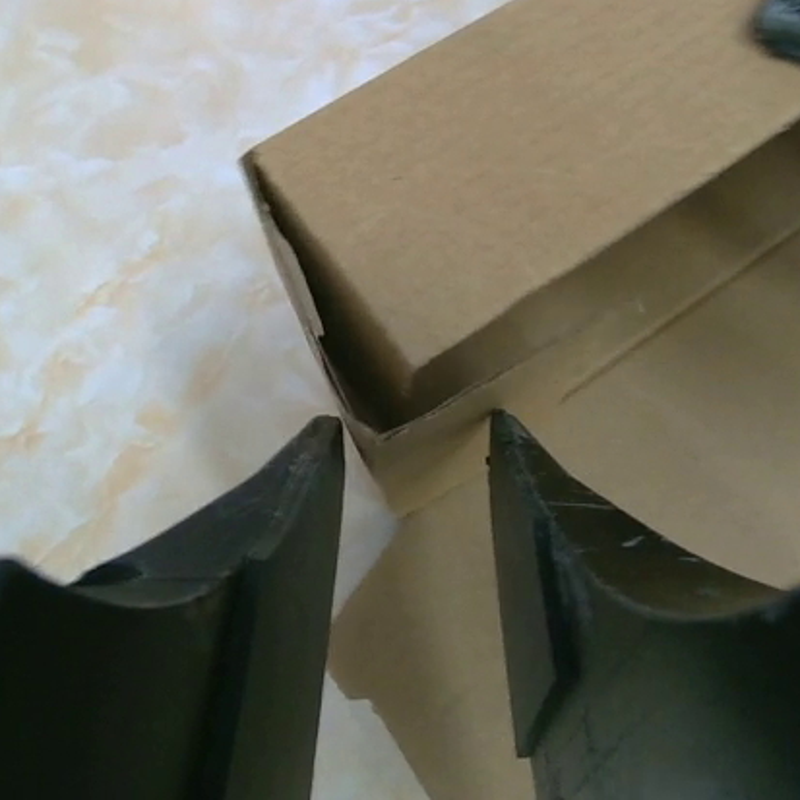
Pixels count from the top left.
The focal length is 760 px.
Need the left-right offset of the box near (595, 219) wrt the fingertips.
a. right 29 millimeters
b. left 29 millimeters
a
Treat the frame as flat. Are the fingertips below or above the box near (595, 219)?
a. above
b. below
b
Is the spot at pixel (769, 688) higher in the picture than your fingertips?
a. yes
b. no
b
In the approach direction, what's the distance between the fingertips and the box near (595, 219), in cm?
1.0 centimeters
